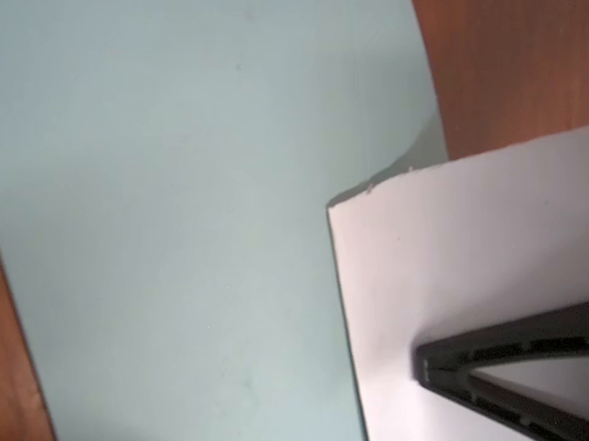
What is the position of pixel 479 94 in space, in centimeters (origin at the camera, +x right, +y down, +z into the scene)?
(7.4, -4.8, 21.2)

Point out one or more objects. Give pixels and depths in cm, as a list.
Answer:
- letter (463,278): 15.1 cm
- envelope (155,214): 8.6 cm

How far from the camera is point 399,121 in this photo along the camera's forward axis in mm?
160

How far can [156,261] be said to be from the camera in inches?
3.40

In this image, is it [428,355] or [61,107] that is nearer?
[61,107]

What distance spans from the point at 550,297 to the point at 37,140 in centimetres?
14.6

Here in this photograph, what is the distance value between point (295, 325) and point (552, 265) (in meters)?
0.077

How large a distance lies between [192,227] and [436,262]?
9.1 centimetres

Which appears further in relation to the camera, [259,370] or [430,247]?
[430,247]

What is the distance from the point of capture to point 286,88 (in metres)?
0.118

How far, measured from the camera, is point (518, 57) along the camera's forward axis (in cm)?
24.4

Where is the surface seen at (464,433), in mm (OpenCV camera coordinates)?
(60, 74, 165)

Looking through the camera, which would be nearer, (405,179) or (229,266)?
(229,266)

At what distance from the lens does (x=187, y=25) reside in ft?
0.309

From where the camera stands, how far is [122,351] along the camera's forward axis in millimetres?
80

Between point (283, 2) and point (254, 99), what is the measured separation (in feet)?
0.085

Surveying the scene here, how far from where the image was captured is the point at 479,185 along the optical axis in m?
0.144

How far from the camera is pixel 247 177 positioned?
10.7 centimetres
